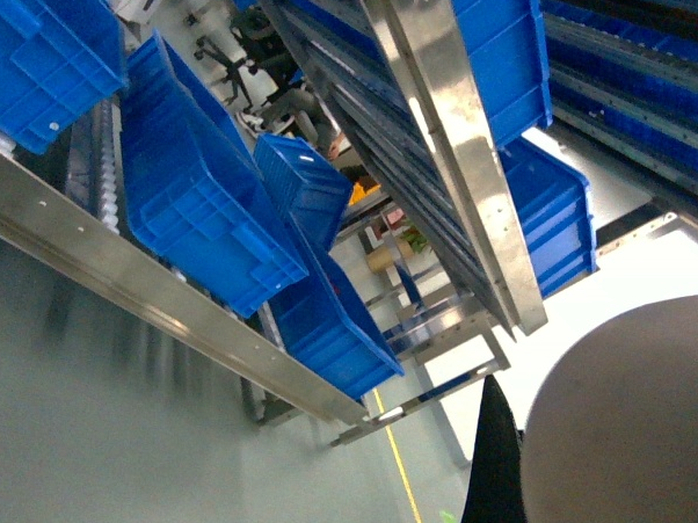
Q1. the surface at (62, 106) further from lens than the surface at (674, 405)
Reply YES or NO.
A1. YES

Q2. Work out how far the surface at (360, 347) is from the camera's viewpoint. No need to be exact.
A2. about 48 inches

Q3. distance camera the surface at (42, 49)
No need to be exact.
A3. about 26 inches

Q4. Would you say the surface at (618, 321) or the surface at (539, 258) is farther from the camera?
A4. the surface at (539, 258)

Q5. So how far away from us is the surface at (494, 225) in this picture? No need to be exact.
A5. about 33 inches

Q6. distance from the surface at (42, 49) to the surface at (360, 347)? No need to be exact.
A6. about 35 inches

